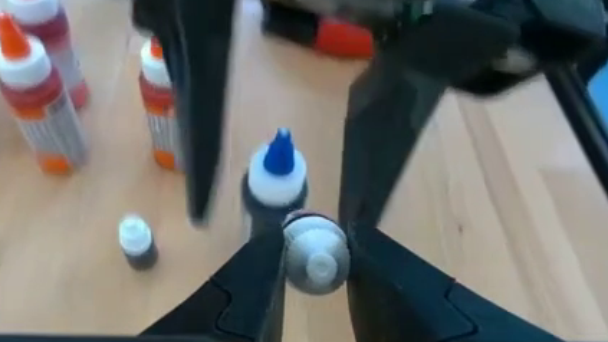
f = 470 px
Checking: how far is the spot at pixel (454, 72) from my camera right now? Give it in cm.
14.6
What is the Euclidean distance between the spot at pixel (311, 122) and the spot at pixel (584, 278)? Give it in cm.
21.6
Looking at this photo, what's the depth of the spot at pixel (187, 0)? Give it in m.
0.120
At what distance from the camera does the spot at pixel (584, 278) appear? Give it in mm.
328
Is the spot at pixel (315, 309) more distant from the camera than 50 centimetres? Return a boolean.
false
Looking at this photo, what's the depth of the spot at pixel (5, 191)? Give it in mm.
297
